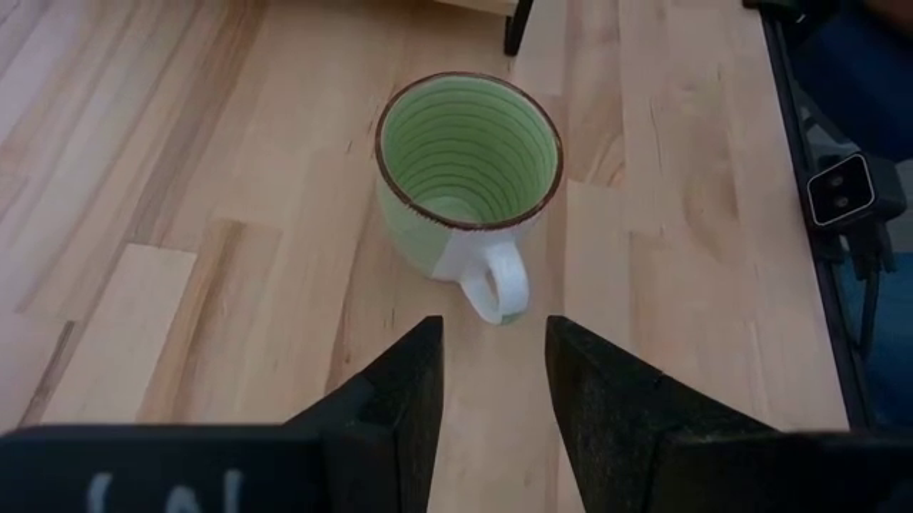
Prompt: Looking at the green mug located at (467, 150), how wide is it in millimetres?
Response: The green mug located at (467, 150): about 72 mm.

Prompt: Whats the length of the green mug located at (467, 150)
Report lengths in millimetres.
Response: It's about 106 mm long.

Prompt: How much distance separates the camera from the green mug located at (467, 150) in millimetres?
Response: 259 mm, roughly.

